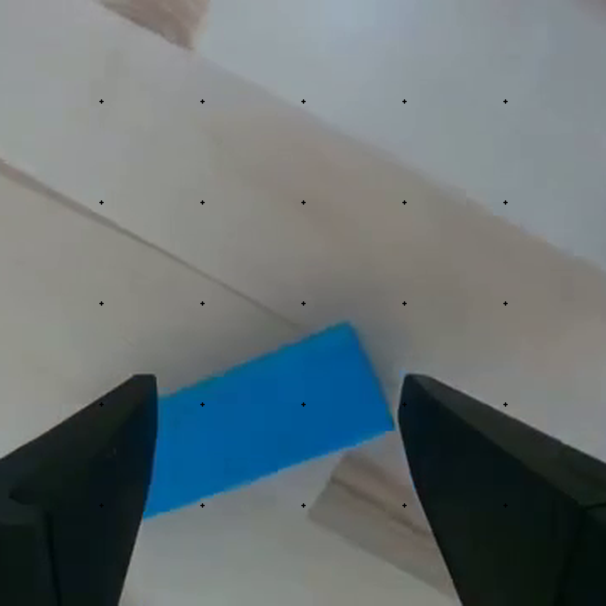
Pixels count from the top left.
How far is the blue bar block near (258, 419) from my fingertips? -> approx. 2.2 centimeters
